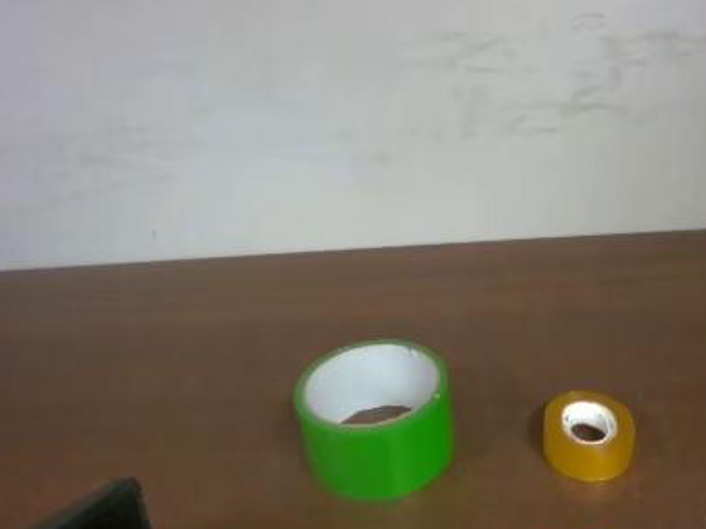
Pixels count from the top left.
If the robot clears objects from left to right in the image, which does it pick first, the green-rimmed tape roll at 377,459 or the yellow tape roll at 594,459? -> the green-rimmed tape roll
Numbering the items starting from the image's right edge, which gets number 1, the green-rimmed tape roll at 377,459 or the yellow tape roll at 594,459? -> the yellow tape roll
